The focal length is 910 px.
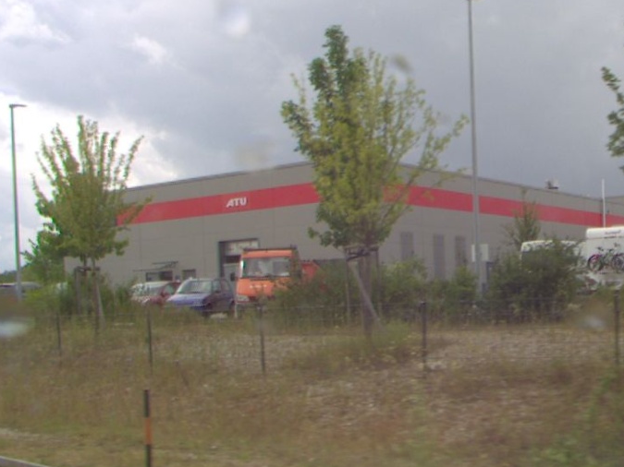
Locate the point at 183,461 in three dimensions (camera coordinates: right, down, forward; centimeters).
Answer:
(-133, 232, 975)

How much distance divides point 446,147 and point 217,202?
3704 cm

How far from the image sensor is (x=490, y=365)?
12.7m

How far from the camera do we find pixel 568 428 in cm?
1022

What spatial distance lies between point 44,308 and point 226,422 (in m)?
21.4

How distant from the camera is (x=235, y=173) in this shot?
51256mm

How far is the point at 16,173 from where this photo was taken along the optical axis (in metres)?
35.8

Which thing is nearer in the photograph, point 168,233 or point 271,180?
point 271,180

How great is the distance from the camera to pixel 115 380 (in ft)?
55.9

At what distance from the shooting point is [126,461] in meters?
9.84

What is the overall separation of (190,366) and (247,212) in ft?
112

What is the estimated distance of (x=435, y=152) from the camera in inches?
632

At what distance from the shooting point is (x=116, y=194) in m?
23.2

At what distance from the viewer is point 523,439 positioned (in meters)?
10.1

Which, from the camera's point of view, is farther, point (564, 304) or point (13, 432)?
point (564, 304)

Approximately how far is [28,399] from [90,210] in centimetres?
636

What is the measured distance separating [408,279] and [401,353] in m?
7.29

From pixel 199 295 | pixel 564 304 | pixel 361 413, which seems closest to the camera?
pixel 361 413

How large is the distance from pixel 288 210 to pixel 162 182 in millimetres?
9879

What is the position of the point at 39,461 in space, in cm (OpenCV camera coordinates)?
(-292, 242, 1039)

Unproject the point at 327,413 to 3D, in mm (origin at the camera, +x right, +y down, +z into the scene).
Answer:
(210, 2311, 12077)

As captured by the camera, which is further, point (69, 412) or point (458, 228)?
point (458, 228)

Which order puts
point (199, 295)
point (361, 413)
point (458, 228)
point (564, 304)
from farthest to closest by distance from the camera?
1. point (458, 228)
2. point (199, 295)
3. point (564, 304)
4. point (361, 413)
